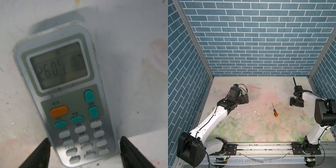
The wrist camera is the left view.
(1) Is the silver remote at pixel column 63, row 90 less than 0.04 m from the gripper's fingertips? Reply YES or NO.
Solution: NO
